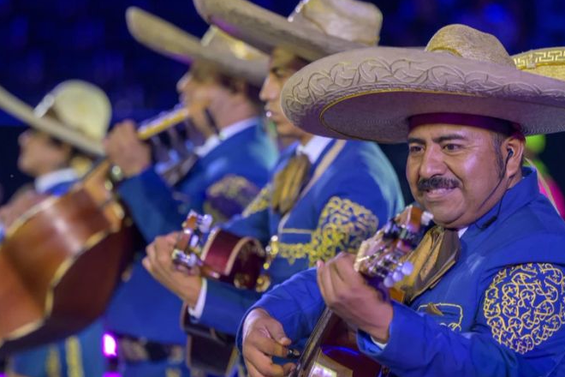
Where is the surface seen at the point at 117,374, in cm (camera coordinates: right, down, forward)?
(-119, 134, 1582)

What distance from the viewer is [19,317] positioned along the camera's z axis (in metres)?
7.26

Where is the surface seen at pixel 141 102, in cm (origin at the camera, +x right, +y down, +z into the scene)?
(-106, -65, 1650)

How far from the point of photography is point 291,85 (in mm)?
4069

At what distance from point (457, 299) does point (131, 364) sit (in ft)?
11.8

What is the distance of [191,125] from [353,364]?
3443 mm

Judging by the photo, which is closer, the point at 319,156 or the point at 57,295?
the point at 319,156

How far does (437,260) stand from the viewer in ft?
12.4

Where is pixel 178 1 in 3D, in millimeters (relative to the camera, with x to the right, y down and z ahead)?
(-835, -1501, 17621)

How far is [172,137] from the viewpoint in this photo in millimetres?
6938

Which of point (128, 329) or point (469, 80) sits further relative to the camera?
point (128, 329)

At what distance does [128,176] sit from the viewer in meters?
6.79

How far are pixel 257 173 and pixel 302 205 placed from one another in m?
1.54

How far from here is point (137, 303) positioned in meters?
7.03

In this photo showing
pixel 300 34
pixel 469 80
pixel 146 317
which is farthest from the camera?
pixel 146 317

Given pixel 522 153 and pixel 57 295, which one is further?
pixel 57 295

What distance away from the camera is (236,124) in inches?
285

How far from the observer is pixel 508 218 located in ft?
12.0

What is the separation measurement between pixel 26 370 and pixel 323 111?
4339 millimetres

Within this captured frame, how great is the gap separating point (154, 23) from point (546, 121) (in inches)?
152

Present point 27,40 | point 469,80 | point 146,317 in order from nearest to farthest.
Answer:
point 469,80 → point 146,317 → point 27,40

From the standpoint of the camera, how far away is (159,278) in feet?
18.3

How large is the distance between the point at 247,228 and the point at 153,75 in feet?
36.4
